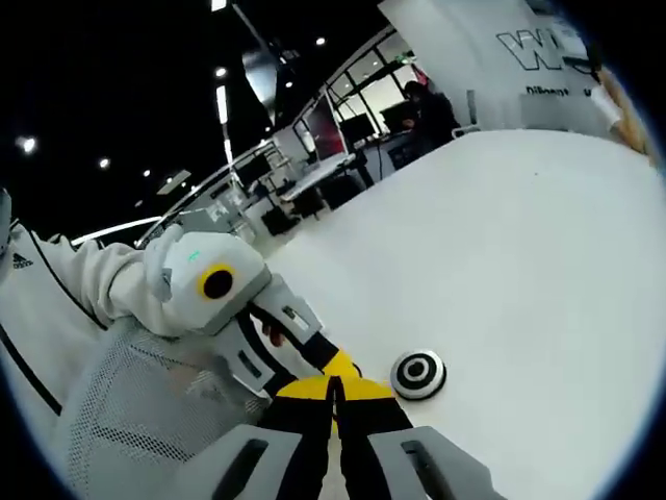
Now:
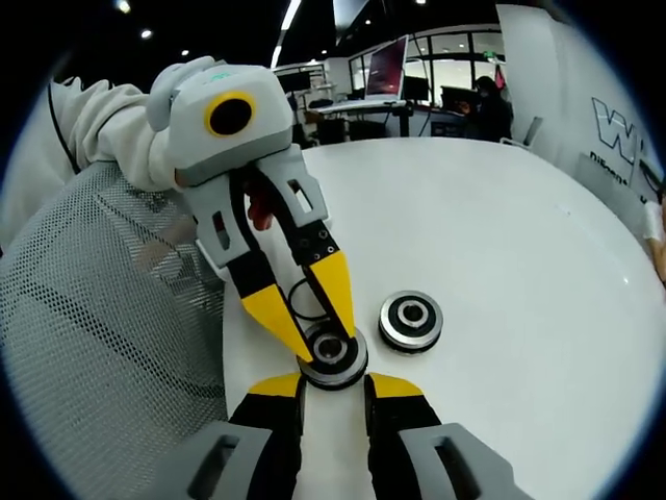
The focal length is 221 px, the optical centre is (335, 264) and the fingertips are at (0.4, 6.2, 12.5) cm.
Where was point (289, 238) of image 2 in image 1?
[301, 351]
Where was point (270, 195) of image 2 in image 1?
[273, 322]
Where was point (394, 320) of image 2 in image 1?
[403, 380]
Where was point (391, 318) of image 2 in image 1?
[400, 380]
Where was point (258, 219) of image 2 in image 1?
[273, 337]
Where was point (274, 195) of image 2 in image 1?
[276, 322]
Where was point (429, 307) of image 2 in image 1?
[428, 359]
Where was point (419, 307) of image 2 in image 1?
[420, 362]
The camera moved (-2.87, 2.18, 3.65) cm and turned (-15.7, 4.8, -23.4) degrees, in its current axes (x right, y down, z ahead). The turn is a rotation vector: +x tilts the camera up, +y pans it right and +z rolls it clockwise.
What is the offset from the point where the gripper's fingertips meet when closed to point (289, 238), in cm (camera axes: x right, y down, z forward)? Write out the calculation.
Match in image 1: (301, 351)
Lens distortion: too large to triangulate
Estimated depth ≈ 13.1 cm
Right of the camera = (x - centre x) · depth / focal length = (289 - 335) · 13.1 / 221 = -2.7 cm
Down from the camera = (y - centre y) · depth / focal length = (238 - 264) · 13.1 / 221 = -1.5 cm
Offset = (right, down, depth) - fingertips = (-2.7, -1.5, 13.1) - (0.4, 6.2, 12.5) = (-3.1, -7.7, 0.6) cm
Between the fingers? no
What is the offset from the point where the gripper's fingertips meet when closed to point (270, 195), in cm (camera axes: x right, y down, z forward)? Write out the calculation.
Match in image 1: (273, 322)
Lens distortion: too large to triangulate
Estimated depth ≈ 13.6 cm
Right of the camera ≈ -4.3 cm
Down from the camera ≈ -4.6 cm
Offset = (right, down, depth) - fingertips = (-4.3, -4.6, 13.6) - (0.4, 6.2, 12.5) = (-4.7, -10.8, 1.1) cm
Between the fingers? no
